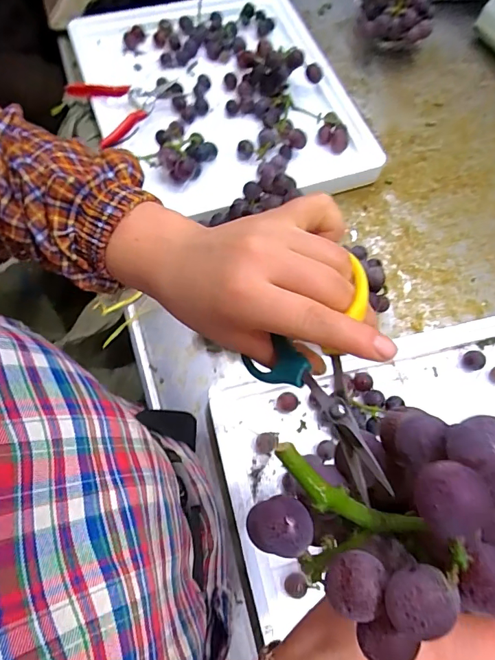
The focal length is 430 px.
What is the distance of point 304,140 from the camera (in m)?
0.66

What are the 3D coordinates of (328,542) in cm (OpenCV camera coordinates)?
(3.7, 9.6, 19.1)

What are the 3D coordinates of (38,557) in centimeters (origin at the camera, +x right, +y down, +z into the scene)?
(-9.1, 9.9, 18.4)

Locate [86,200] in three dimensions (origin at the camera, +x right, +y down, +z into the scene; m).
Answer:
(-0.102, -0.081, 0.278)

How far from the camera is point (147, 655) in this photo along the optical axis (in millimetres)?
192

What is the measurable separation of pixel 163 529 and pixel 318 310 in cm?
16.3

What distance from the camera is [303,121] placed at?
678 mm

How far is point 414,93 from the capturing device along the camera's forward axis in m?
0.76

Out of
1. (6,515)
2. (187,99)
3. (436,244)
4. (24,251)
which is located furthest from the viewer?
(187,99)

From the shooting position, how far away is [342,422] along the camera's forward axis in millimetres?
197

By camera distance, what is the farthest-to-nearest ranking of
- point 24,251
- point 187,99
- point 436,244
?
point 187,99 > point 436,244 > point 24,251

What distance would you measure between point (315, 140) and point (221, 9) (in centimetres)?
37.4

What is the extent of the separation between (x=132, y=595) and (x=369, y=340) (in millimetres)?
167

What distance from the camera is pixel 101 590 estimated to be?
0.19 metres

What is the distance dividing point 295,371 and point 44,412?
0.13m

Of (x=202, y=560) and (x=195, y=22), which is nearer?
(x=202, y=560)

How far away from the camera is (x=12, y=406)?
205 mm

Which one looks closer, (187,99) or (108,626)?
(108,626)

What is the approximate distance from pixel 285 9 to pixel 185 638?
3.146 ft

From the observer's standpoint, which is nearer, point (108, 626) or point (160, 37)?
point (108, 626)

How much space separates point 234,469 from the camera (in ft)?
1.54

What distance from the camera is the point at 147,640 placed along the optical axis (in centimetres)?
19.6

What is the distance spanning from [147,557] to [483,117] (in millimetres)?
833
